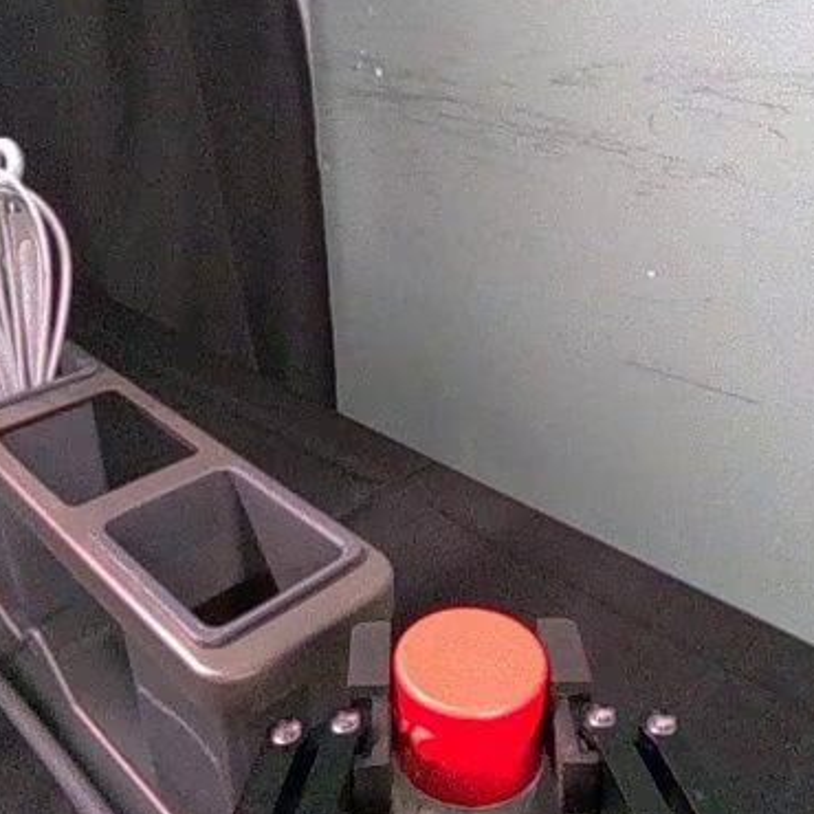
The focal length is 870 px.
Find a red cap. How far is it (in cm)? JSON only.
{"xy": [467, 667], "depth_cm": 14.1}
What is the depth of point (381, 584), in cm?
22.7
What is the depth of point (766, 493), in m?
0.750
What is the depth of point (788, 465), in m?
0.728
